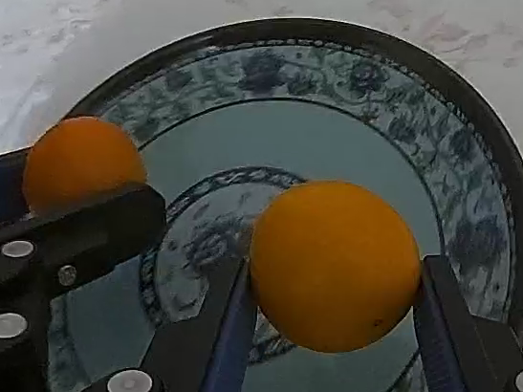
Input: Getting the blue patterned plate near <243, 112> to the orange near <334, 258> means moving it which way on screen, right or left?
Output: right
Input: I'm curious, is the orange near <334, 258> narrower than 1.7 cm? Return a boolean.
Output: False
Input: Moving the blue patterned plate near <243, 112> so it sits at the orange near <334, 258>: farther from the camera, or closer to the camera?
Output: closer
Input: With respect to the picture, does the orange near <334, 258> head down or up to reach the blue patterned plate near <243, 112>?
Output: up
